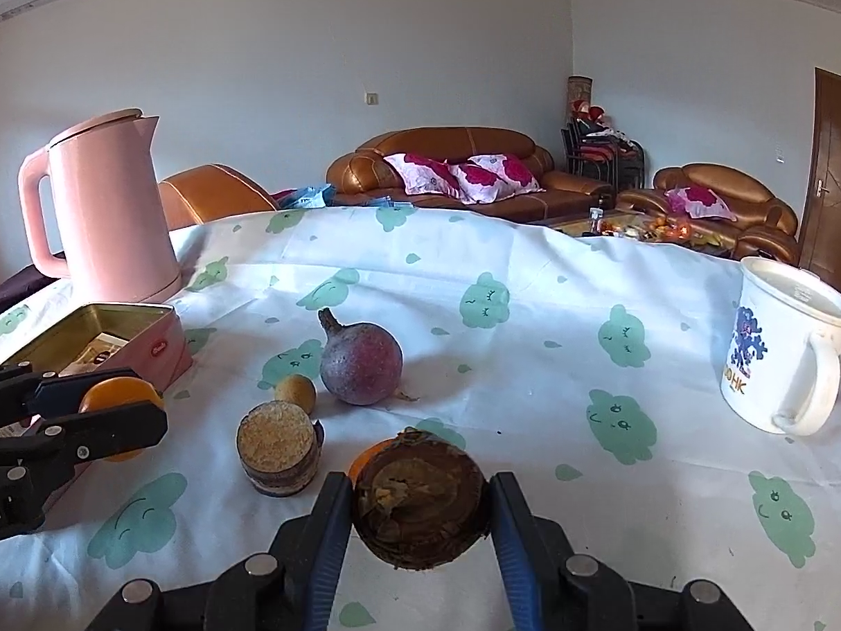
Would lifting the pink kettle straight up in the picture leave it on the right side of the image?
no

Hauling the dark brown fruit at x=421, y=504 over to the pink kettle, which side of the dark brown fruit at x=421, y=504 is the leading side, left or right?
left

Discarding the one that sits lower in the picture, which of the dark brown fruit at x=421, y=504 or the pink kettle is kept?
the pink kettle

